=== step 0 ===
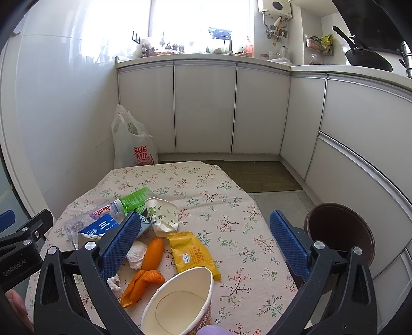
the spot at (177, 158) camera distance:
46 inches
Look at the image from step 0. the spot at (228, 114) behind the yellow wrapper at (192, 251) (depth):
29 inches
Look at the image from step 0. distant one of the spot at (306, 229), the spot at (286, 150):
the spot at (286, 150)
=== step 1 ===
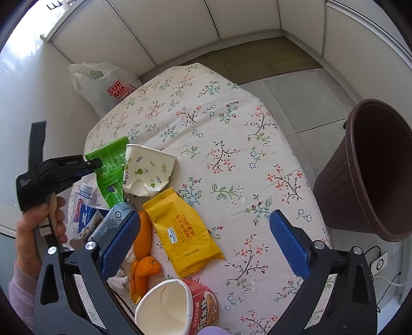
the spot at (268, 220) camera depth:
7 inches
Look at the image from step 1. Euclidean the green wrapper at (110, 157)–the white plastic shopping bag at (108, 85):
24 inches
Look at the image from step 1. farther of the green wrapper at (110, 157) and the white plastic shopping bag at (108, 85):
the white plastic shopping bag
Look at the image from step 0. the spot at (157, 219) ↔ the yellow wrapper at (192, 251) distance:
4 inches
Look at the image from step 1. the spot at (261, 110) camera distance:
10 inches
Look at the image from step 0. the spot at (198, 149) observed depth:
45 inches
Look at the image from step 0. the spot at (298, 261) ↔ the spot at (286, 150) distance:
46 inches
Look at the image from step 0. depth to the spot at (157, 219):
12 inches
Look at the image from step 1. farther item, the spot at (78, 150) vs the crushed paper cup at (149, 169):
the spot at (78, 150)
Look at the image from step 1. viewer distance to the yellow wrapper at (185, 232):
8 inches
